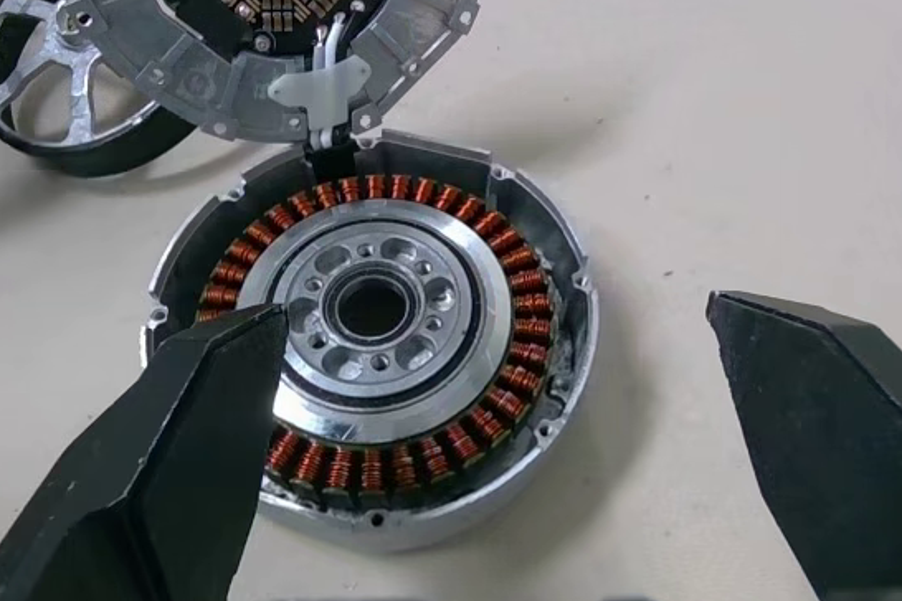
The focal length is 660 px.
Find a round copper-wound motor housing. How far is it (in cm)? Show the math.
Position in the image: (428, 278)
Edges: (257, 167), (515, 496)
Span in pixels = √((515 − 257)² + (496 − 167)²) = 418 px
Real span ≈ 9.5 cm
Depth = focal length × real span / span in pixels = 660 × 9.5 / 418 = 15.0 cm
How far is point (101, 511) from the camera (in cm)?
5.6
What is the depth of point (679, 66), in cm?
22.4
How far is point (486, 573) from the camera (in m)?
0.134
